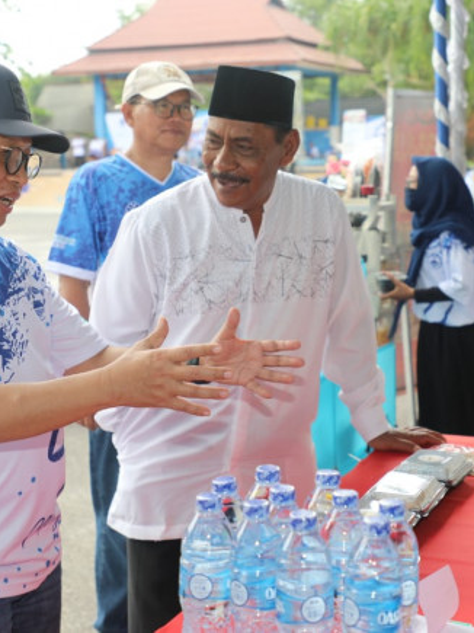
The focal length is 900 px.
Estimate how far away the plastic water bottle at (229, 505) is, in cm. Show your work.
Edges: (216, 477), (240, 525)
True size ≈ 8.4 cm
Apparent size = sqrt((240 - 216)^2 + (525 - 477)^2) = 54 px
Depth = focal length * true size / apparent size = 900 * 8.4 / 54 = 140.0 cm
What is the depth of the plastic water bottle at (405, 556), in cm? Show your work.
Edges: (387, 498), (412, 632)
True size ≈ 20.4 cm
Apparent size = sqrt((412 - 387)^2 + (632 - 498)^2) = 136 px
Depth = focal length * true size / apparent size = 900 * 20.4 / 136 = 135.0 cm
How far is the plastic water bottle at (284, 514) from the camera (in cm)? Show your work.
Edges: (281, 483), (283, 539)
True size ≈ 8.4 cm
Apparent size = sqrt((283 - 281)^2 + (539 - 483)^2) = 56 px
Depth = focal length * true size / apparent size = 900 * 8.4 / 56 = 135.0 cm
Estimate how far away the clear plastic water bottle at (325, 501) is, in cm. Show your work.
Edges: (335, 470), (319, 526)
True size ≈ 9.9 cm
Apparent size = sqrt((335 - 319)^2 + (526 - 470)^2) = 58 px
Depth = focal length * true size / apparent size = 900 * 9.9 / 58 = 153.6 cm
